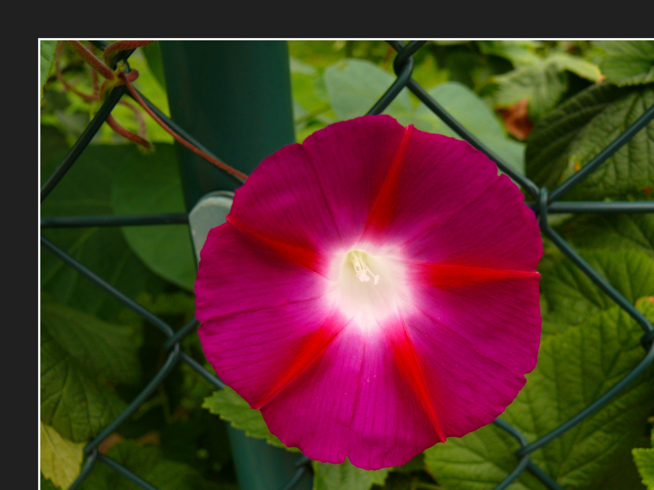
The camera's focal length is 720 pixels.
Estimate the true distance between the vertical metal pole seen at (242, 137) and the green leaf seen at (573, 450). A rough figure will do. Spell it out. Thirteen centimetres.
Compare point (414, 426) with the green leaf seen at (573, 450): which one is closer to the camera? Point (414, 426).
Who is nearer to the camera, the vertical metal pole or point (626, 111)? The vertical metal pole.
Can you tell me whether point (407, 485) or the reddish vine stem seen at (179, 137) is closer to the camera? The reddish vine stem seen at (179, 137).
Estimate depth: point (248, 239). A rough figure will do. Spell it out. Fourteen centimetres.
